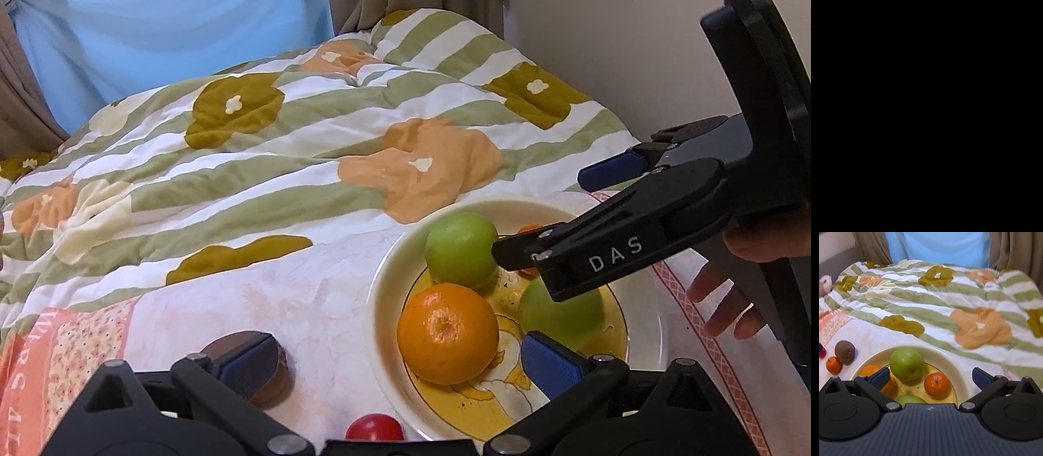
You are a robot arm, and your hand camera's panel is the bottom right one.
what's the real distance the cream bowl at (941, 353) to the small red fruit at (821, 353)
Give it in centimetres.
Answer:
Roughly 31.9 centimetres in a straight line.
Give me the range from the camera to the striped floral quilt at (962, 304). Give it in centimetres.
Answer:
60.3 centimetres.
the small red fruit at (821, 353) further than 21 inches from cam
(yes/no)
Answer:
No.
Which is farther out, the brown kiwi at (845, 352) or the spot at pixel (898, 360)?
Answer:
the brown kiwi at (845, 352)
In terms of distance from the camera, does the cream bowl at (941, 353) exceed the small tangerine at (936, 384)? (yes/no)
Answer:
Yes.
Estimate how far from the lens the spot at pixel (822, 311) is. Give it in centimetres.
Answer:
Looks like 70.0 centimetres.
